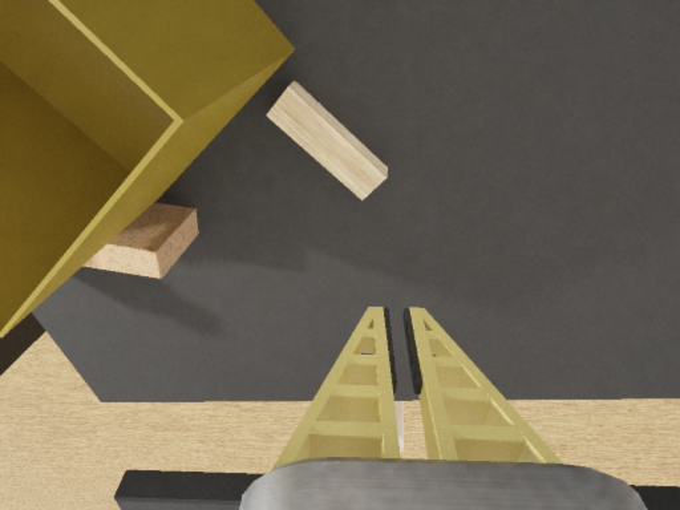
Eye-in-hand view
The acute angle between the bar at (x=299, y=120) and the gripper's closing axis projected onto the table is 41 deg.
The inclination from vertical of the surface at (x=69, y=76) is 90 deg.
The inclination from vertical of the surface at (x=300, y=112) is 90 deg.
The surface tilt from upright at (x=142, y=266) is 90 deg.
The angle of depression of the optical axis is 55 deg.
